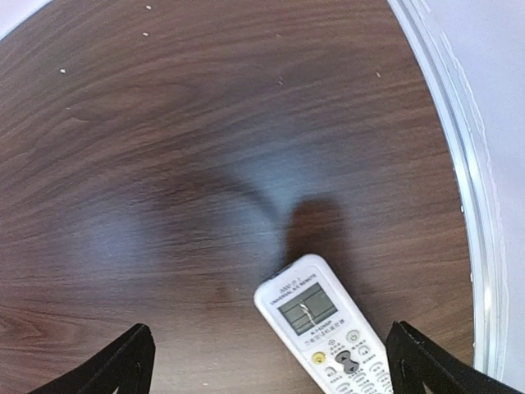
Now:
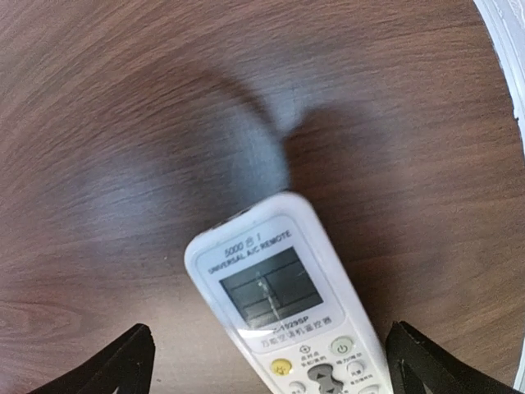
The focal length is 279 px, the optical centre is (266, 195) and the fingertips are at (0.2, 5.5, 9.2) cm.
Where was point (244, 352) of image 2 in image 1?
[295, 351]
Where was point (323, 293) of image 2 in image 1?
[337, 305]
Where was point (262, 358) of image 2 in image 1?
[306, 353]
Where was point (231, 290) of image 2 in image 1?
[285, 312]
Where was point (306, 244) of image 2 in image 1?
[325, 280]
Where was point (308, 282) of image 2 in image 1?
[328, 300]
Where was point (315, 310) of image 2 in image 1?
[334, 316]
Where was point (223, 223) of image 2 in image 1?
[277, 275]
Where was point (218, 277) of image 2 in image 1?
[276, 305]
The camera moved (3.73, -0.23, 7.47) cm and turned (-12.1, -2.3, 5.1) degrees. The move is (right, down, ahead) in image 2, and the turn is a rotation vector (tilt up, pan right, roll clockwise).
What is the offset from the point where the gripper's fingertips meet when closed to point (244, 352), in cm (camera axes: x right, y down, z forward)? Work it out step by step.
Same point in image 1: (295, 351)
Lens distortion: too large to triangulate
Depth ≈ 9.5 cm
Right of the camera ≈ -0.8 cm
Down from the camera ≈ 6.0 cm
Offset = (right, down, depth) - fingertips = (-0.8, 6.0, 9.5) - (0.2, 5.5, 9.2) = (-1.0, 0.5, 0.3) cm
Between the fingers? yes
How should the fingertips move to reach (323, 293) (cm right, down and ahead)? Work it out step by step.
Same point in image 1: (337, 305)
Lens distortion: too large to triangulate
Depth ≈ 8.7 cm
Right of the camera ≈ 1.9 cm
Down from the camera ≈ 3.2 cm
Offset = (right, down, depth) - fingertips = (1.9, 3.2, 8.7) - (0.2, 5.5, 9.2) = (1.7, -2.3, -0.5) cm
Between the fingers? no
